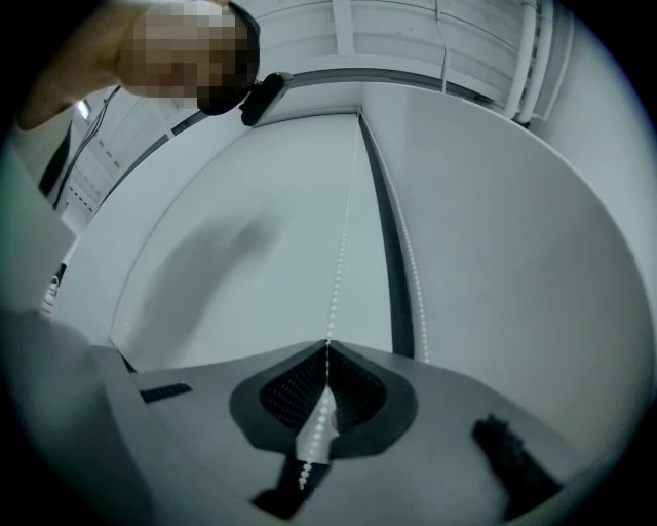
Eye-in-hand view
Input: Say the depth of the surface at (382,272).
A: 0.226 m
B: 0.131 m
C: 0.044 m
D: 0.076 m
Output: A
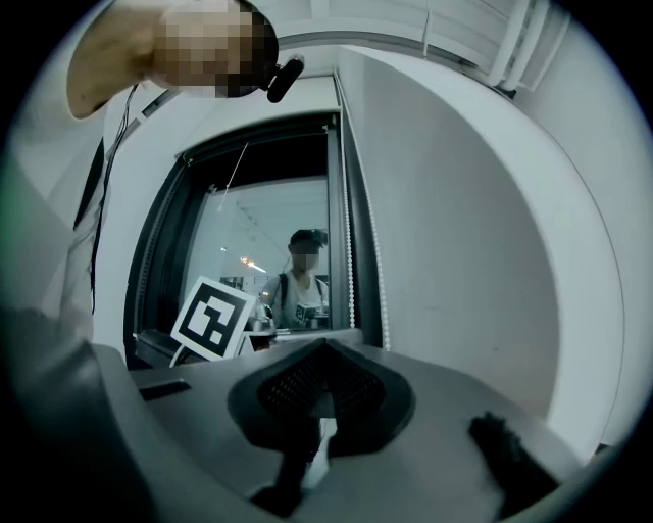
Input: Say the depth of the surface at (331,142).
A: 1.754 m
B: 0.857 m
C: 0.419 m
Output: C
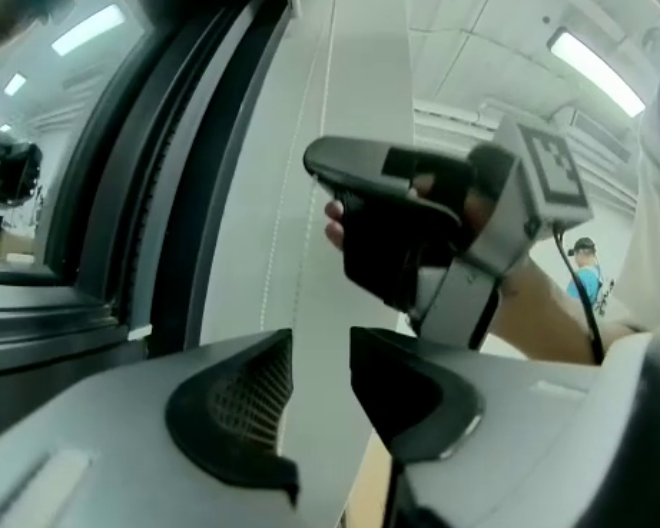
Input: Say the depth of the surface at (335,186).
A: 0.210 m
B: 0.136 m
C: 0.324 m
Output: B
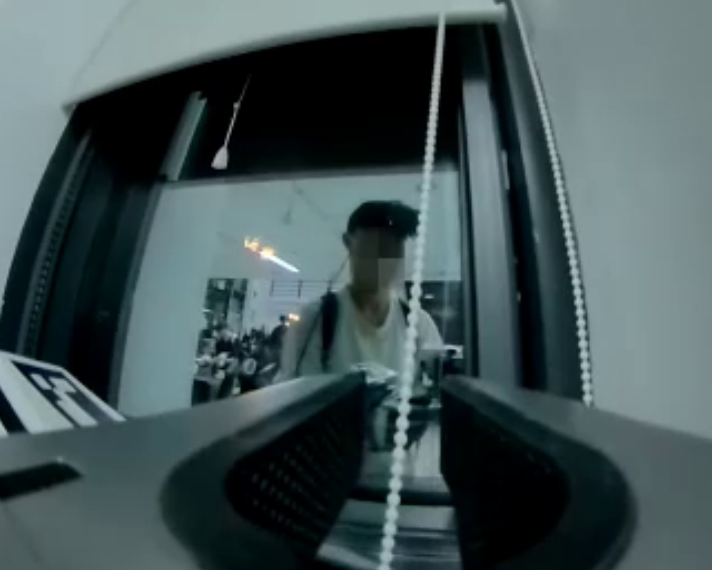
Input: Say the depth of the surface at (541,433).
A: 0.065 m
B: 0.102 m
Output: A
